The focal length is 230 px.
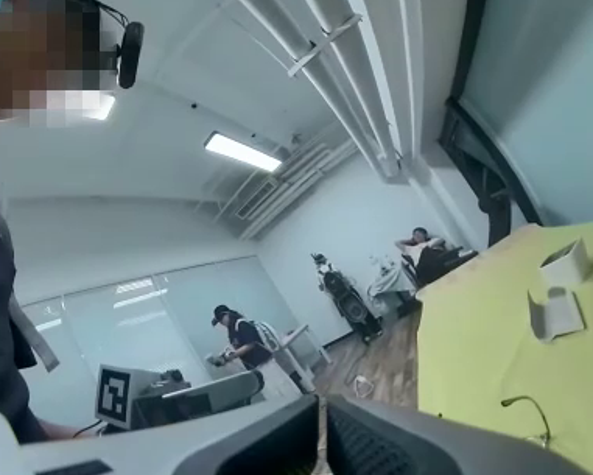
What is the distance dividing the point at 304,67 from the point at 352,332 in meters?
3.868

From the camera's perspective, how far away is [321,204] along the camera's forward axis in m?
4.084

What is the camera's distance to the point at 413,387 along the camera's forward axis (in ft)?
4.851

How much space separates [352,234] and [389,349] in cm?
197.1

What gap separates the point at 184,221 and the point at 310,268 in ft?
7.425

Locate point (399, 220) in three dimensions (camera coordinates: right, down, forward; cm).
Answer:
(161.3, -30.4, 351.4)

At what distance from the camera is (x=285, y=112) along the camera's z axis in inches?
121.06

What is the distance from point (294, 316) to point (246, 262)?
1.355 m

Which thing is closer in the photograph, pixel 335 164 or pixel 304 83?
pixel 304 83

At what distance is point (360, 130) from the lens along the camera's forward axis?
74.64 inches

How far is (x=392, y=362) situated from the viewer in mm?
2098

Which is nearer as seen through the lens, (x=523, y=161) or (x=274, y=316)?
(x=523, y=161)

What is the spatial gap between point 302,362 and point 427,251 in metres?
2.457

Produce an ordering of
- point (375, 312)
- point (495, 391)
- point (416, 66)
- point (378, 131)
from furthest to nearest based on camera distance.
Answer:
1. point (375, 312)
2. point (378, 131)
3. point (416, 66)
4. point (495, 391)

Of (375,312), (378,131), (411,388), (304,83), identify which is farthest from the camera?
(375,312)

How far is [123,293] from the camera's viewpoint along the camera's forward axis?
2.306m

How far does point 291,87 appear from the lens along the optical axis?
2.716 m

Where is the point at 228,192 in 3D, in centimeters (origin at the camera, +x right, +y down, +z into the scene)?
(-116.8, -78.4, 400.0)

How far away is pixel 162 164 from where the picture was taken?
2.829m

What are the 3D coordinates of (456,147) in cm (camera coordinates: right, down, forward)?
(179.8, -110.5, 231.0)

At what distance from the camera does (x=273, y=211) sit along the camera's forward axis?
13.532 feet

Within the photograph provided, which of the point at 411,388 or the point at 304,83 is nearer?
the point at 411,388

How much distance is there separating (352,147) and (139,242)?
3.369m
